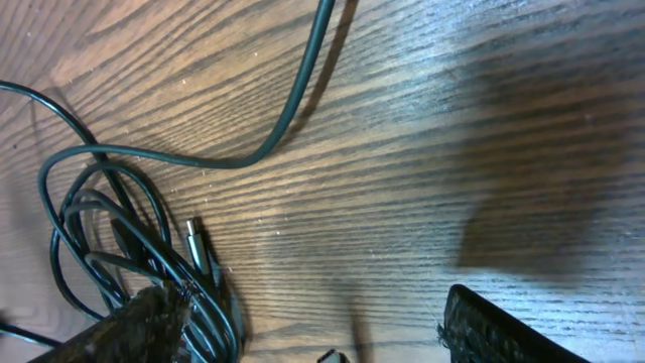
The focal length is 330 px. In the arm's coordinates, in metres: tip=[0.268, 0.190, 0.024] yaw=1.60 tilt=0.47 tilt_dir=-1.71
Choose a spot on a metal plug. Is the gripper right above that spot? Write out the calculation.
Metal plug: pixel (198, 245)
Going straight down, the gripper lands at: (360, 244)
Offset right in the picture: about -0.083 m
Offset up in the picture: about -0.022 m
Picture right, in the arm's axes = (cos(yaw), sin(yaw)) = (cos(1.60), sin(1.60)) = (-0.029, 1.000)
Picture up, in the arm's axes = (-sin(yaw), cos(yaw)) = (-1.000, -0.029)
Move = offset right * picture right + offset up * picture up = -0.083 * (-0.029, 1.000) + (-0.022) * (-1.000, -0.029) = (0.024, -0.082) m
New position = tip + move = (0.268, 0.190) + (0.024, -0.082) = (0.292, 0.108) m
Distance to move = sqrt(0.024^2 + (-0.082)^2) = 0.085 m
Lined up (within 0.02 m)? 0.085 >= 0.02, so no
